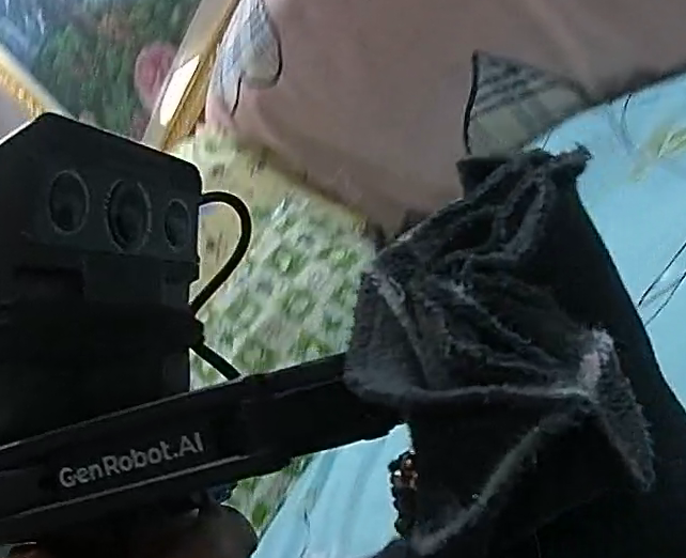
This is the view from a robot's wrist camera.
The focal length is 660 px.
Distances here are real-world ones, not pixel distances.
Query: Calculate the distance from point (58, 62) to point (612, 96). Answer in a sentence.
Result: That's roughly 54.9 inches.
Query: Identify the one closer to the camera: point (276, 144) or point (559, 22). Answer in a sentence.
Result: Point (559, 22) is closer to the camera.
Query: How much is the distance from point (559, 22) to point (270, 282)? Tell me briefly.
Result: 16.5 inches
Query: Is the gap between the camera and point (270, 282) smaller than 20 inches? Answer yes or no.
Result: no
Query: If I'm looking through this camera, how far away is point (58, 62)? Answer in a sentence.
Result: Its depth is about 58.3 inches.
